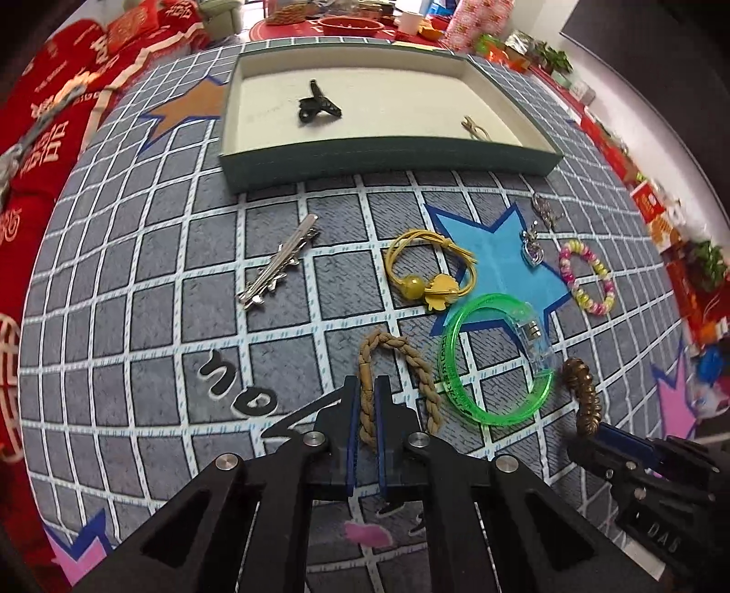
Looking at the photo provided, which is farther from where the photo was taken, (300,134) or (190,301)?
(300,134)

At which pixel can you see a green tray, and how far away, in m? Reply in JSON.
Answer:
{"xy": [388, 159], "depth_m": 0.168}

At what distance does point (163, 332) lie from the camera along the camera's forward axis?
0.125 m

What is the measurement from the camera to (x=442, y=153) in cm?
17.1

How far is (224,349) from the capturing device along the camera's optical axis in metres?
0.128

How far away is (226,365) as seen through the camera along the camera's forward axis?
126 mm

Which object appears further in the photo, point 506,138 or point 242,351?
point 506,138

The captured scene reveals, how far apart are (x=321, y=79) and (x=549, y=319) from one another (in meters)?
0.306

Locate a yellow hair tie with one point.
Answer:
(430, 268)

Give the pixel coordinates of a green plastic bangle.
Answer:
[493,361]

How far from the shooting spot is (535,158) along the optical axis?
0.188 meters

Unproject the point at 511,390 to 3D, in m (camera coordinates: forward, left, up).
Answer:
(0.145, -0.083, -0.045)

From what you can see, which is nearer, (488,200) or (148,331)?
(148,331)

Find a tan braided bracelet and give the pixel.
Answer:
(421, 369)

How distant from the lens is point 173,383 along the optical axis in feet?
0.386

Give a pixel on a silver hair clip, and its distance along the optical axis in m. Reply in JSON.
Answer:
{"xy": [279, 264], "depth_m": 0.140}

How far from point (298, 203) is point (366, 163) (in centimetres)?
5.2

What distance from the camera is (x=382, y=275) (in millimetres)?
154

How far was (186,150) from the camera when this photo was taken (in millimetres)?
167

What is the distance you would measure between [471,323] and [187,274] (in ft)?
0.544

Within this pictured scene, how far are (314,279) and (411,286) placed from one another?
0.051 m

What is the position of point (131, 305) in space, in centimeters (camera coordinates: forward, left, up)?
(12.5, 14.3, 0.4)

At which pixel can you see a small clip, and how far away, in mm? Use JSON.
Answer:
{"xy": [475, 128], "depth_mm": 213}
